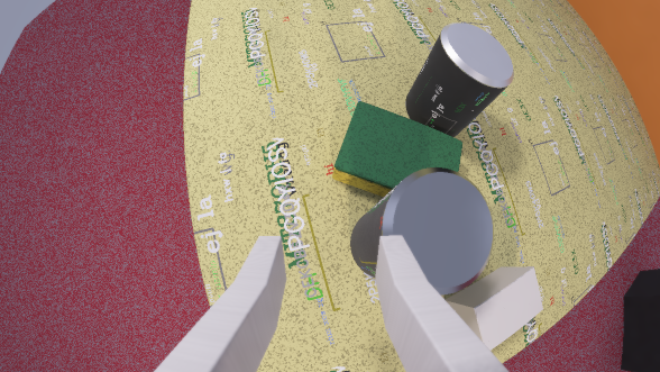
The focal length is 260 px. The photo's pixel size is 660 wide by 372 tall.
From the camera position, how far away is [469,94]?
0.184 metres

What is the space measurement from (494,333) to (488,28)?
0.457m

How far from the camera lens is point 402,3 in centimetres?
33.4

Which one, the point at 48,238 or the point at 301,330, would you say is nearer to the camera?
the point at 301,330

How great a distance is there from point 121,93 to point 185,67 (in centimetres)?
156.6

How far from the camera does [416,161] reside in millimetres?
221

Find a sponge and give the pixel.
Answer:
(391, 150)

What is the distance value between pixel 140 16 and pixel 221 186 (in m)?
2.377

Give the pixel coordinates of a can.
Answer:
(431, 227)

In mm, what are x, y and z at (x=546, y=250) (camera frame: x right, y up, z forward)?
(270, -78, 242)

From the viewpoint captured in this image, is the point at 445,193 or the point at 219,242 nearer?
the point at 445,193

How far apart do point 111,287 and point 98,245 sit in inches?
9.44

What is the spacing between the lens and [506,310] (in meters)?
0.170

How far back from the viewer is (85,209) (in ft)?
3.389

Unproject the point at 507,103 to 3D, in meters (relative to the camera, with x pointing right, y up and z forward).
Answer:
(0.247, 0.115, 0.294)

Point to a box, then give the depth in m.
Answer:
(498, 304), 0.171 m

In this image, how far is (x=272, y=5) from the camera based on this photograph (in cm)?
31.7

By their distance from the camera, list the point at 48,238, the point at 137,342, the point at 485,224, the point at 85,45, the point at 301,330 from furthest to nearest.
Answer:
the point at 85,45 > the point at 48,238 > the point at 137,342 > the point at 301,330 > the point at 485,224

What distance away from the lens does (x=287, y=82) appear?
277 millimetres

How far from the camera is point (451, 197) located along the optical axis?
0.123m
